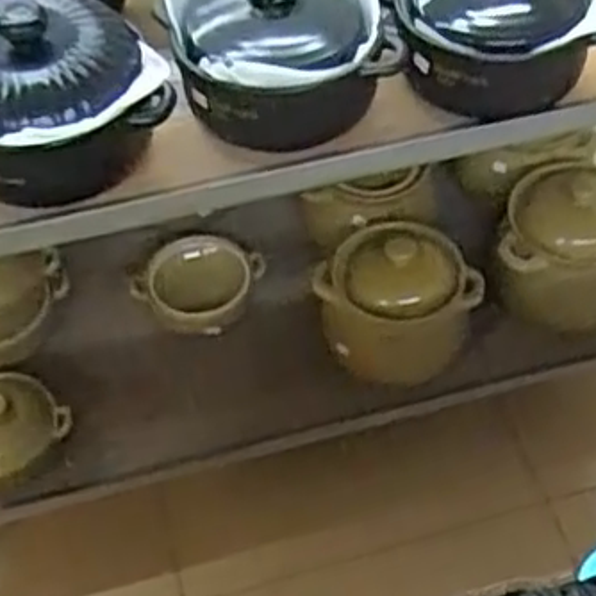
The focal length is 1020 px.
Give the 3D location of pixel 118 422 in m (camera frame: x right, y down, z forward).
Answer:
(-0.276, 0.192, 1.589)

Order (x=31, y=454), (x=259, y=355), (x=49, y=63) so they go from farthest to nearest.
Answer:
(x=259, y=355), (x=31, y=454), (x=49, y=63)

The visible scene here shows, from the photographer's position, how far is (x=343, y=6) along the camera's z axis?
3.687 feet

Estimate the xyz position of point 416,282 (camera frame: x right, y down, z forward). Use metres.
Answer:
(0.177, -0.022, 1.509)

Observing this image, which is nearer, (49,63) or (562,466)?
(49,63)

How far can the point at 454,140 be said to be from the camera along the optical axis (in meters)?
1.165

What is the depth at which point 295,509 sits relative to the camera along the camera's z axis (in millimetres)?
1649

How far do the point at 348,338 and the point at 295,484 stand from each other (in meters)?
0.259

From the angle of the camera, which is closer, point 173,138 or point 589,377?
point 173,138

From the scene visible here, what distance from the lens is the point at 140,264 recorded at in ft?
5.670

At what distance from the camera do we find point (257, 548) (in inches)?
65.15

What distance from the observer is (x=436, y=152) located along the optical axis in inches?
45.97

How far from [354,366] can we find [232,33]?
23.93 inches

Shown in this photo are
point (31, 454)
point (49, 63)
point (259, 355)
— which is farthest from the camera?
point (259, 355)

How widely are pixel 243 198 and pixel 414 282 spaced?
45.0 cm

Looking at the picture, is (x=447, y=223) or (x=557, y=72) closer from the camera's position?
(x=557, y=72)

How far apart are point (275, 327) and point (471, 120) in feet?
2.037

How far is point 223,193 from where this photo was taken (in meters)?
1.116

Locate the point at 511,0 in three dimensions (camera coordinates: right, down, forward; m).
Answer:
(0.243, -0.338, 1.159)

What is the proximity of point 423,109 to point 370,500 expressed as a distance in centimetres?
74.2

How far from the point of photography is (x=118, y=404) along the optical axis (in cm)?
161.5

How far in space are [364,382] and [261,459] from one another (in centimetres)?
20.0

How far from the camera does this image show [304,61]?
1.090m
